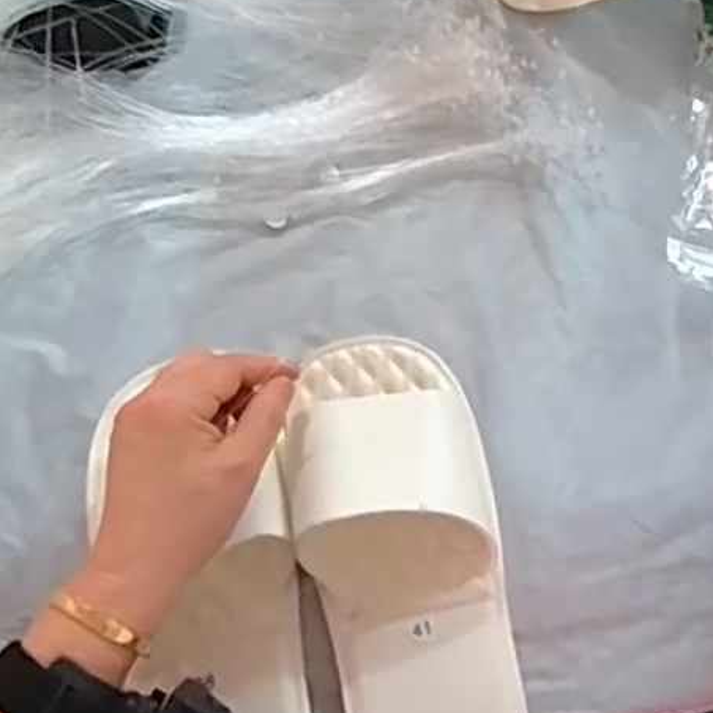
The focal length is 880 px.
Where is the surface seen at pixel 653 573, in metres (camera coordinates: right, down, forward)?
(0.162, 0.117, 0.486)

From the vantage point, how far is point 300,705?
476mm

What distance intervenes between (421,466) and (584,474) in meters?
0.10

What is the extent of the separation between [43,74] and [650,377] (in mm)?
449

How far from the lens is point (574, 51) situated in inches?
25.42

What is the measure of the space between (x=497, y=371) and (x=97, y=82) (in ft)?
1.08

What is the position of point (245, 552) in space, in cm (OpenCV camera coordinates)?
(-5.6, 10.1, 49.9)

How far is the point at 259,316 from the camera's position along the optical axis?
1.840 ft

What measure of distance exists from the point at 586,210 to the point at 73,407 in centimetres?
33.8

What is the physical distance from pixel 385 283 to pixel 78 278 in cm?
19.2

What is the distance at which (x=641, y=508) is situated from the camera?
19.62 inches

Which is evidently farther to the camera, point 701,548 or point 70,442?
point 70,442

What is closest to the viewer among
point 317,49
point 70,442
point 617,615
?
point 617,615

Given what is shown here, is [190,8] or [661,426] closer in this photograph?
[661,426]

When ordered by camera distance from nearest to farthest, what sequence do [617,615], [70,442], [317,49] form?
[617,615]
[70,442]
[317,49]

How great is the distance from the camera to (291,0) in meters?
0.62

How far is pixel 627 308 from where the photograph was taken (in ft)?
1.78

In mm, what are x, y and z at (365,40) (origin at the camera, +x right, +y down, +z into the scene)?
(5, -227, 615)

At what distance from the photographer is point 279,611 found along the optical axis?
1.626ft

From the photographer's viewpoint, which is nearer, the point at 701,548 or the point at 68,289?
the point at 701,548

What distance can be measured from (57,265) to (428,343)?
240mm

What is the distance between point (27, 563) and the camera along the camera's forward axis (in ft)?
1.73

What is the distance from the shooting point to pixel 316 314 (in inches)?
21.95
